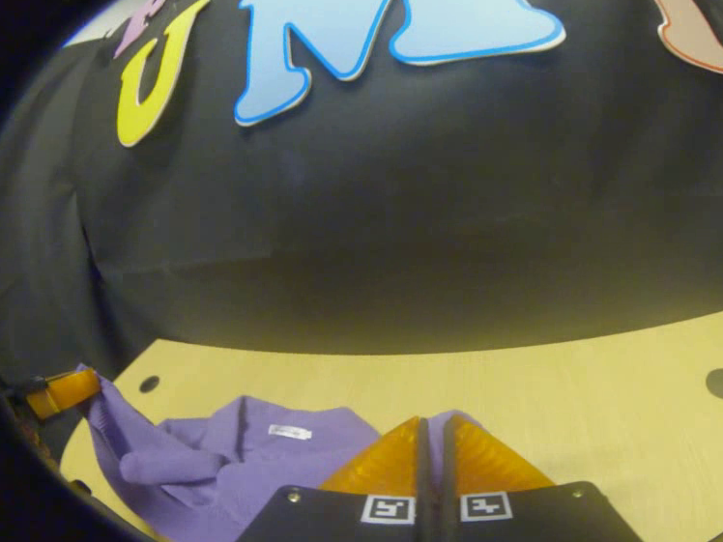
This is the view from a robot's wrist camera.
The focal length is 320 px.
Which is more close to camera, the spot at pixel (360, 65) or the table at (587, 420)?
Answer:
The table at (587, 420), by the look of it.
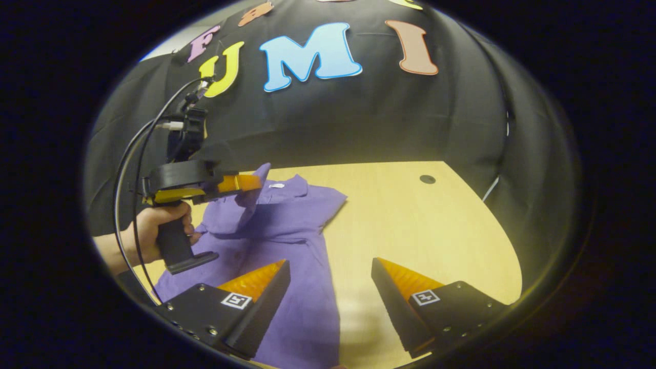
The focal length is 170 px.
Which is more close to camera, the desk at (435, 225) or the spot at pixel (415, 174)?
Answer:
The desk at (435, 225), by the look of it.
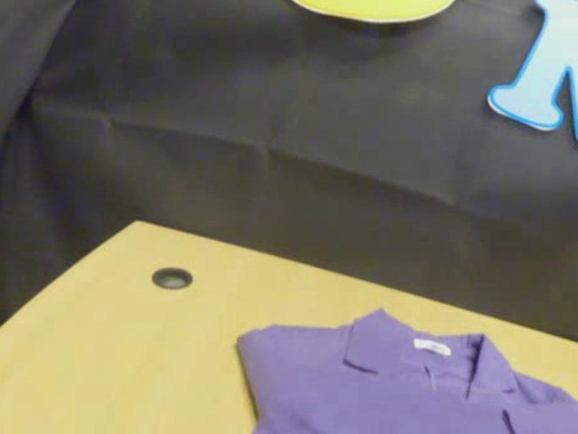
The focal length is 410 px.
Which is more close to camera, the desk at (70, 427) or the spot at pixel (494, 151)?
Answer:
The desk at (70, 427), by the look of it.
